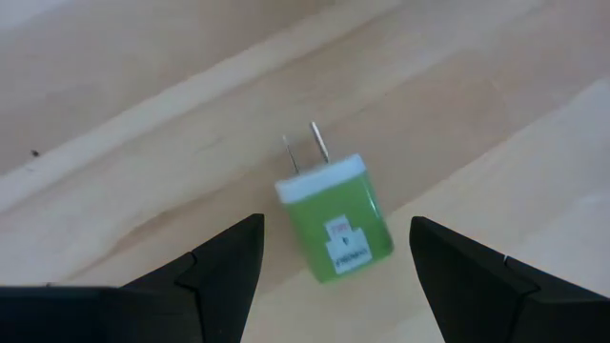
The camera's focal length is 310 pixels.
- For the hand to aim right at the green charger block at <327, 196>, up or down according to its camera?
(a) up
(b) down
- a
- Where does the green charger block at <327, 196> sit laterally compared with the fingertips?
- left: 0.003 m
